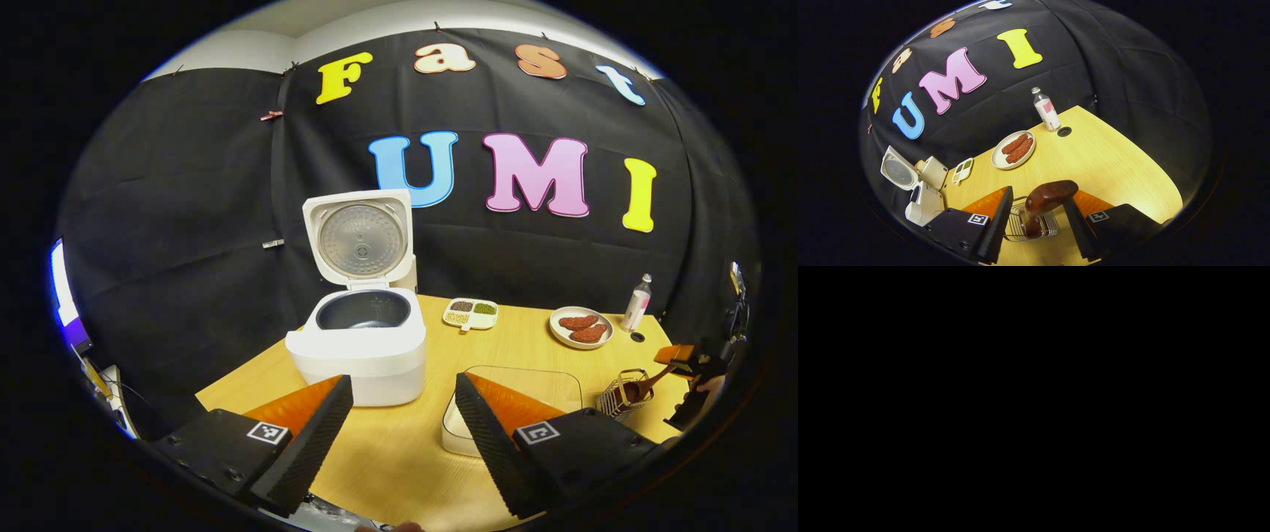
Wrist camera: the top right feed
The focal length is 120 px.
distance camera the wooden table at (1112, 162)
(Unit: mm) ~238 millimeters
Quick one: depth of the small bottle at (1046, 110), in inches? ~16.4 inches
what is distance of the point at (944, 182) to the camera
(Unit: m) ~0.527 meters
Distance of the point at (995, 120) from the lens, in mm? ~641 millimeters
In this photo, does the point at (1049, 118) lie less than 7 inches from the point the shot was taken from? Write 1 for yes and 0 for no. 0
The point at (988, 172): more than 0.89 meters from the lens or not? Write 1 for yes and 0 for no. 0
